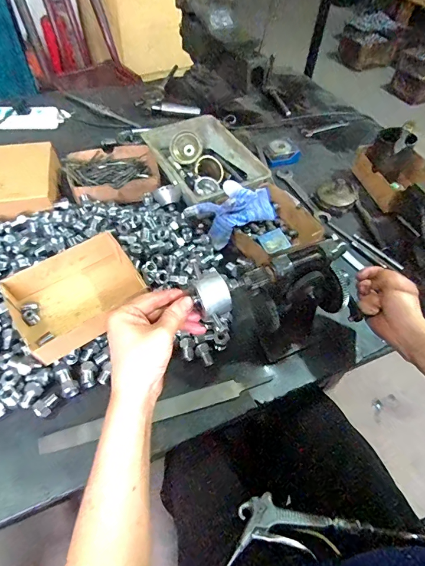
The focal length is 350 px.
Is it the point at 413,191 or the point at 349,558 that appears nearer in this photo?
the point at 349,558

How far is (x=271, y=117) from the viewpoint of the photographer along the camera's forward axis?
0.95m

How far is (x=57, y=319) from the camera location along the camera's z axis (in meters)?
0.47

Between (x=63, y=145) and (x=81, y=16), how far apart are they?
149.6cm

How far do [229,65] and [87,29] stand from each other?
1.42m

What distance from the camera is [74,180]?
67.6cm

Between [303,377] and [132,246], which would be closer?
[303,377]

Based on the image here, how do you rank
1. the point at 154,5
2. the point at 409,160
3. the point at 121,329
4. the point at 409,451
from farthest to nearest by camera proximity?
the point at 154,5 → the point at 409,451 → the point at 409,160 → the point at 121,329

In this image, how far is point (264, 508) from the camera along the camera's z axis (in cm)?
51.4

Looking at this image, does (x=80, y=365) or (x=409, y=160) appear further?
(x=409, y=160)

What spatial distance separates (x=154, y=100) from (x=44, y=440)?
33.58 inches

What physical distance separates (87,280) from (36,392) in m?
0.16

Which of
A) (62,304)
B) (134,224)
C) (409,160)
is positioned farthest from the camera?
(409,160)

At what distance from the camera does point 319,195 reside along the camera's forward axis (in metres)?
0.71

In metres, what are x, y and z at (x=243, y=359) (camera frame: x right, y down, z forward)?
(0.045, 0.111, 0.510)

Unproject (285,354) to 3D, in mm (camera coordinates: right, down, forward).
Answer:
(106, 102, 504)

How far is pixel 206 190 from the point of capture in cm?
69.1

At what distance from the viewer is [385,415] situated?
3.527ft

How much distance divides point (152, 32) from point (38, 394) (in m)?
2.03

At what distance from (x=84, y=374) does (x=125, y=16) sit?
1958mm

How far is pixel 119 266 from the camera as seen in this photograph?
0.51 meters

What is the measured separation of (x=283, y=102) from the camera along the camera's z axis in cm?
99.0

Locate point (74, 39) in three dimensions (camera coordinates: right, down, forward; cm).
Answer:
(-65.2, -115.5, 165.8)
